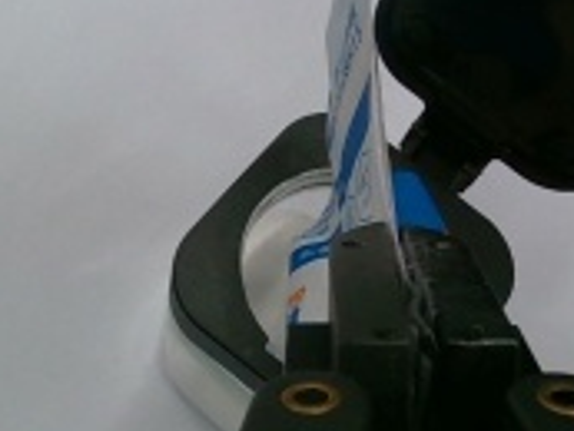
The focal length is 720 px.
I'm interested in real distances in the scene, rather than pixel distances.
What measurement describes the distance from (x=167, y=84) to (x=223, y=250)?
0.13m

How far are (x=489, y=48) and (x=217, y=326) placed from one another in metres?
0.09

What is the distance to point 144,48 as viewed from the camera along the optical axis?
0.29 metres

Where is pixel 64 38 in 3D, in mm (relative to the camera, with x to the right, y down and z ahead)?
(-85, -67, 286)

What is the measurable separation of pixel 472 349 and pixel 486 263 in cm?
11.1

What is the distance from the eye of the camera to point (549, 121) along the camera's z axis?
177mm

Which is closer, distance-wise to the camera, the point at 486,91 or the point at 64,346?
the point at 486,91

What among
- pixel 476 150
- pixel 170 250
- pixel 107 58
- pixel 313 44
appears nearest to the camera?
pixel 476 150

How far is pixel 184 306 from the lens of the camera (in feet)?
0.54

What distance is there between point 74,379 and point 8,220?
60 mm

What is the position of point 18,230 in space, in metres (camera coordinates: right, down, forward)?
(-0.091, 0.006, 0.250)

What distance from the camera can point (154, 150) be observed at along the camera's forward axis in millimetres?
273

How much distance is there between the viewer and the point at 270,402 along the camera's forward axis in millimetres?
74

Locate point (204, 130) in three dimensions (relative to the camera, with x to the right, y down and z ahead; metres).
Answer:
(-0.031, -0.032, 0.281)

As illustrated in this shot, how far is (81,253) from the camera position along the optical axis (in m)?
0.25

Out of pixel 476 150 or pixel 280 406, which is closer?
pixel 280 406

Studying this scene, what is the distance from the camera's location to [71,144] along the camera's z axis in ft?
0.88

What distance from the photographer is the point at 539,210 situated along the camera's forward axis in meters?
0.30

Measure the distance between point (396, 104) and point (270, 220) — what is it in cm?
13.7

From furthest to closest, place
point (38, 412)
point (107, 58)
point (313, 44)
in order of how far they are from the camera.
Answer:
point (313, 44), point (107, 58), point (38, 412)

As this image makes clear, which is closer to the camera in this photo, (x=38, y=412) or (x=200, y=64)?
(x=38, y=412)

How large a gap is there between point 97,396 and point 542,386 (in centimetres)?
18.3

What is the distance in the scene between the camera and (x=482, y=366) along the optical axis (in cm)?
8.0
